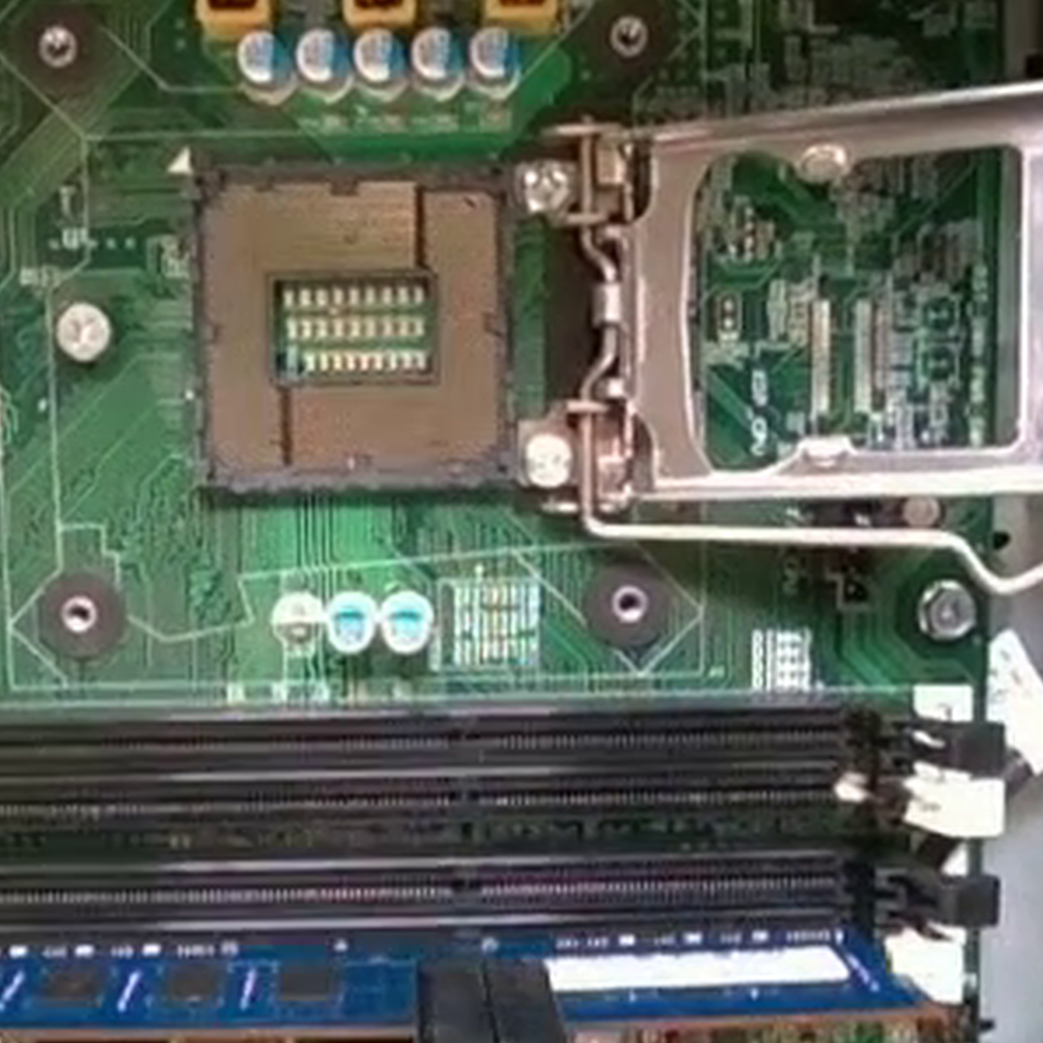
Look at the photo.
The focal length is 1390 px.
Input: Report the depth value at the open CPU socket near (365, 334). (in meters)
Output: Roughly 0.185 meters from the viewpoint.
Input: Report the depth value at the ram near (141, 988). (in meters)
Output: Roughly 0.178 meters from the viewpoint.
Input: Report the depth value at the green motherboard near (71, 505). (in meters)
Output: Roughly 0.188 meters from the viewpoint.
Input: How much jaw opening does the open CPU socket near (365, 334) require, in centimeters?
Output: About 4.0 centimeters.
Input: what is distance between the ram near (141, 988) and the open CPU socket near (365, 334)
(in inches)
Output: Around 3.6 inches.
